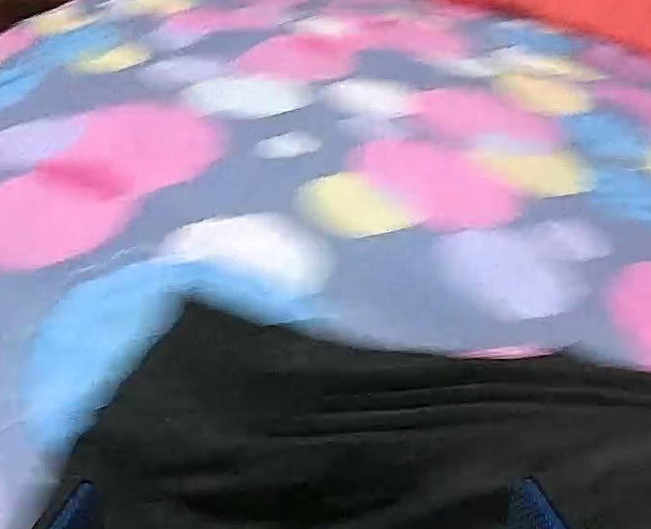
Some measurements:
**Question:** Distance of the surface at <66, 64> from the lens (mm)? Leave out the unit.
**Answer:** 575

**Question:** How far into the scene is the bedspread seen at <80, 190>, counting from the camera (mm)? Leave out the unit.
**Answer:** 374

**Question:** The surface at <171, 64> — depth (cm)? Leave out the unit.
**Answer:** 58.4

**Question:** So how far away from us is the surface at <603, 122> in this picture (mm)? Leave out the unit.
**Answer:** 605

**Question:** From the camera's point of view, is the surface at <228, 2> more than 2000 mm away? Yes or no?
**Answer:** No.

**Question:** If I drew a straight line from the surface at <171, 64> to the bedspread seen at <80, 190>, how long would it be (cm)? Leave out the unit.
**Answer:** 26.5

